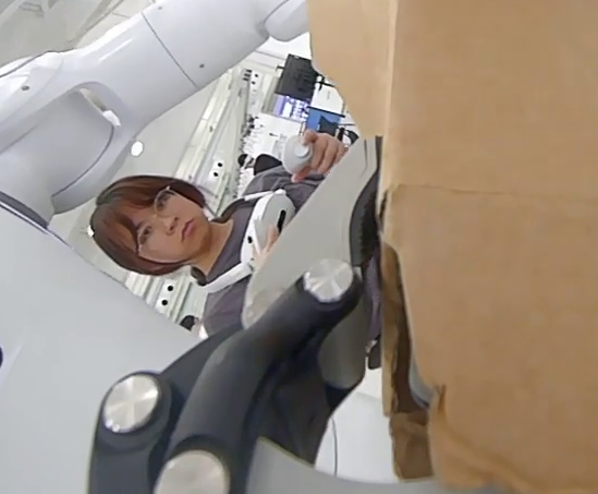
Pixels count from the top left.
how far away is the spot at [519, 187] from the camera in this shot
(Unit: m) Roughly is fine. Answer in JSON.

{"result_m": 0.07}

Can you tell how far the spot at [285, 205] is from the camera? (Unit: m) Roughly is fine. Answer in JSON.

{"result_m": 1.06}

What's the as-the-crow-flies distance from the spot at [23, 43] to the spot at [285, 205]? (Unit: m) Roughly is fine. Answer in JSON.

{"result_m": 5.13}

Depth check: which is nearer the camera, the spot at [23, 43] or the spot at [191, 15]? Answer in JSON.

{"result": "spot at [191, 15]"}

If I'm looking through this camera, how far away is the spot at [217, 260]? (Unit: m) Roughly is fine. Answer in JSON.

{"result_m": 1.10}

Please report the distance between the lens and the spot at [443, 163]. (Unit: m) Roughly is fine. Answer in JSON.

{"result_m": 0.08}

What distance separates the spot at [224, 365] from the camera? (Unit: m) Roughly is fine. Answer in JSON.

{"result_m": 0.08}

